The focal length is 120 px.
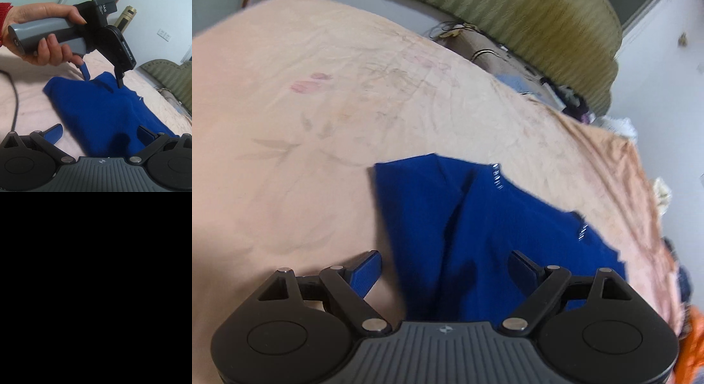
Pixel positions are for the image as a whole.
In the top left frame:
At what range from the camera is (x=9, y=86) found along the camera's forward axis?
0.456 feet

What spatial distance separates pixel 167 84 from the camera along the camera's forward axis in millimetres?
1229

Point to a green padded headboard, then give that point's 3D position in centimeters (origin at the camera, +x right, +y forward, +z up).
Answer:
(181, 81), at (103.7, 113.8, 18.7)

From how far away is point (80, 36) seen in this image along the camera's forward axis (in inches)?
6.24

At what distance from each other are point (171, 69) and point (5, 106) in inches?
58.64

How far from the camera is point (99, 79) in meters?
0.28

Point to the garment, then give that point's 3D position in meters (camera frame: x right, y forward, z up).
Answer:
[100, 112], at (0.007, 0.194, -0.027)

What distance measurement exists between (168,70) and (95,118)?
136.6 centimetres

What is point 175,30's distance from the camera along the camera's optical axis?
3.311ft

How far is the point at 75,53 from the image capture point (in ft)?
0.54

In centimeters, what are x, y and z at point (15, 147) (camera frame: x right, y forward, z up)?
(-5.2, 5.6, -3.3)

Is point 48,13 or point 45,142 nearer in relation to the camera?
point 45,142

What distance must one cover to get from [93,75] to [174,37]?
4.508 feet

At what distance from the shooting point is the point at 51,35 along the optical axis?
0.380 feet

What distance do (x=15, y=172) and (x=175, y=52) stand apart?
156.8 cm

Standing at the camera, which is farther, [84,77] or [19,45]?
[84,77]

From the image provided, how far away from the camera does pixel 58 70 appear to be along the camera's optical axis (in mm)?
245

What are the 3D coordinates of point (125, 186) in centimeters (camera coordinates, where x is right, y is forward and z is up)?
(1.2, 3.7, -3.8)

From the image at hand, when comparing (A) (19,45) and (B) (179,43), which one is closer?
(A) (19,45)
